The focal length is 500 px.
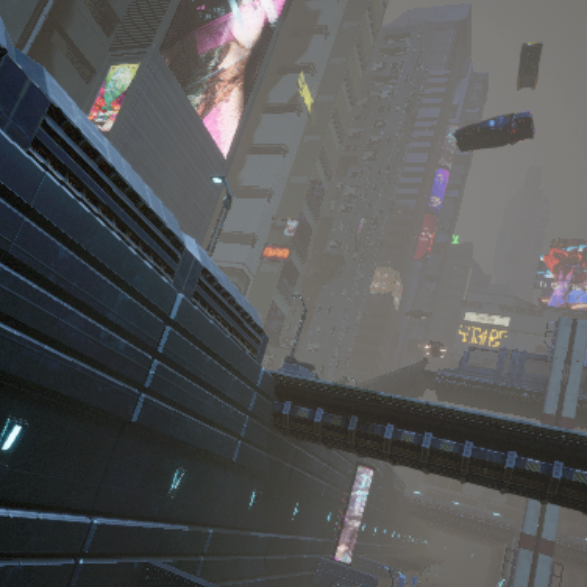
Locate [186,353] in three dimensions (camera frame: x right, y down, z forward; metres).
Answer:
(-2.98, 1.73, 13.69)

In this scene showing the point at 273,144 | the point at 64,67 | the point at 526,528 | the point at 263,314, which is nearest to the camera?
the point at 64,67

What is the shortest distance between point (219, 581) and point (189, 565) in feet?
10.2

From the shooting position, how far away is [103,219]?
1119 centimetres

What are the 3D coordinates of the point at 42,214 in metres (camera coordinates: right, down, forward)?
(-4.55, -1.36, 9.27)

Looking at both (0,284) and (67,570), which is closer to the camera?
(0,284)

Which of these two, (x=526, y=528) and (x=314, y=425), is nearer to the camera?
(x=314, y=425)

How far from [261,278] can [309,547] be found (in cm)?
3559

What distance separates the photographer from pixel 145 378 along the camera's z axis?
1236 cm

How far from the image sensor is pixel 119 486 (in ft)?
39.0

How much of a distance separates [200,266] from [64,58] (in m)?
18.0

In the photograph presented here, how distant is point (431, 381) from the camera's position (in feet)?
146

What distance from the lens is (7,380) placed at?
8.95m

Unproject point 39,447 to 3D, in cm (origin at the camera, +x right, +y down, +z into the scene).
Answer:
(-517, 315, 966)

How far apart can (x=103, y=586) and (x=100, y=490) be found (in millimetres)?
2508

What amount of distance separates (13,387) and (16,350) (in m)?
0.79

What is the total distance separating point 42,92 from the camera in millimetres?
9667

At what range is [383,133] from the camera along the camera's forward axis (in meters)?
84.8

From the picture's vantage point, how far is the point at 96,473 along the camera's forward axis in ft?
36.5

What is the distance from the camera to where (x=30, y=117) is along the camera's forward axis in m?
9.45

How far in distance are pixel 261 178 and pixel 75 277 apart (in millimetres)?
51970

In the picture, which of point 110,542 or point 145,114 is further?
point 145,114

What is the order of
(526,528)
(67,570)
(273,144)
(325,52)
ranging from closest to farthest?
(67,570) → (526,528) → (273,144) → (325,52)
